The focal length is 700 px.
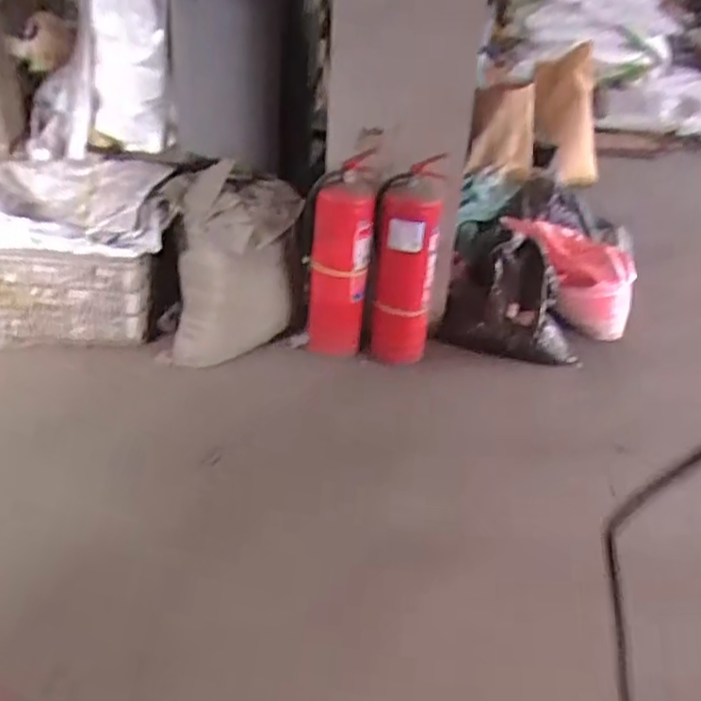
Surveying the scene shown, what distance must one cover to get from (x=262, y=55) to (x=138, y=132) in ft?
1.83

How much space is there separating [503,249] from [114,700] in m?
1.69

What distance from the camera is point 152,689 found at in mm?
1053

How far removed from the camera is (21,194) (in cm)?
214.8

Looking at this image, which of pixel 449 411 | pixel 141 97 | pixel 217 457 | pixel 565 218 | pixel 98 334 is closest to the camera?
pixel 217 457

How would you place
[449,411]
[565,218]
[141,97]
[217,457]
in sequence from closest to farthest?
[217,457]
[449,411]
[141,97]
[565,218]

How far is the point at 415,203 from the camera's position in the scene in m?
1.81

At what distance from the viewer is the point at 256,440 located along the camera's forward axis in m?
1.63

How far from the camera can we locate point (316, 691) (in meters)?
1.04

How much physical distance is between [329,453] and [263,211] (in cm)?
67.7

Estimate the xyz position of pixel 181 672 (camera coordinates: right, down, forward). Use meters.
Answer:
(-0.257, 0.490, 1.066)

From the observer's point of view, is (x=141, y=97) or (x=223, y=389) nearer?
(x=223, y=389)

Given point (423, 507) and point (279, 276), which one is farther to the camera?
point (279, 276)

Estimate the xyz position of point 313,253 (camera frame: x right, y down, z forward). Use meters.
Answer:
(-0.104, -0.270, 1.962)

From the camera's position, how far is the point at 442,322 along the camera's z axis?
7.092ft

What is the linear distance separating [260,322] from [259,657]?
1.07 m

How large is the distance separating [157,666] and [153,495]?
19.25 inches

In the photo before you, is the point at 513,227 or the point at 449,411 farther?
the point at 513,227

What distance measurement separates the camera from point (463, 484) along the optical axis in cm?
175.0

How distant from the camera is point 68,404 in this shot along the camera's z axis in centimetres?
192.8

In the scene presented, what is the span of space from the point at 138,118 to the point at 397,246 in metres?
1.10

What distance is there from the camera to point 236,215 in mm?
1896

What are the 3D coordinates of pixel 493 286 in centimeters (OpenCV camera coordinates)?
(44.2, -19.7, 216.8)
